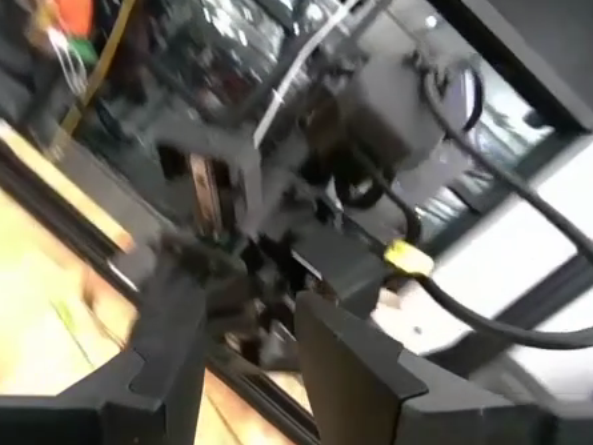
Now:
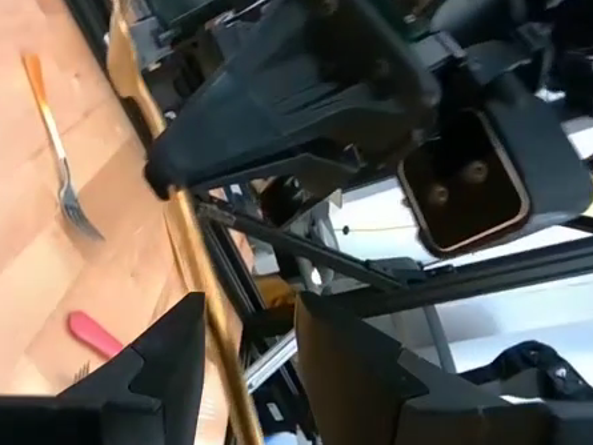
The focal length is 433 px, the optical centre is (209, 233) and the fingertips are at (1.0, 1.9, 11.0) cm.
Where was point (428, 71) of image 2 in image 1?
[237, 256]
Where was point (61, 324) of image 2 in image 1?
out of view
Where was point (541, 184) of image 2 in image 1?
[334, 274]
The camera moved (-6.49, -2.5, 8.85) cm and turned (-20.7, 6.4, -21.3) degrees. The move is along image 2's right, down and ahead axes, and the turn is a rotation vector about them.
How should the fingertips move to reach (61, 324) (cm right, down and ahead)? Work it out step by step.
Match in image 1: out of view, so can't triangulate
Depth by eye ≈ 31.8 cm
Right of the camera = (x - centre x) × depth / focal length = (61 - 209) × 31.8 / 433 = -10.9 cm
Down from the camera = (y - centre y) × depth / focal length = (324 - 233) × 31.8 / 433 = 6.7 cm
Offset = (right, down, depth) - fingertips = (-10.9, 6.7, 31.8) - (1.0, 1.9, 11.0) = (-11.9, 4.8, 20.8) cm
Between the fingers? no
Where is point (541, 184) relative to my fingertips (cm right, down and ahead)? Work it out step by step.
Match in image 1: (334, 274)
Lens distortion: small
Without the rotation = (334, 274) rotated by (20.7, -6.4, 21.3) degrees = (291, 153)
Disparity in x = 291 - 541 = -250 px
Pixels from centre = 291 - 209 = 82 px
Depth = (focal length × move right - pixels from centre × move ahead) / disparity = (433 × (-6.49) - 82 × 8.85) / (-250) = (-2810.17 - 725.7) / (-250) = -3535.87 / (-250) = 14.1 cm
Right of the camera ≈ 11.0 cm
Down from the camera ≈ -1.6 cm
Offset = (right, down, depth) - fingertips = (11.0, -1.6, 14.1) - (1.0, 1.9, 11.0) = (10.0, -3.5, 3.1) cm
Between the fingers? no
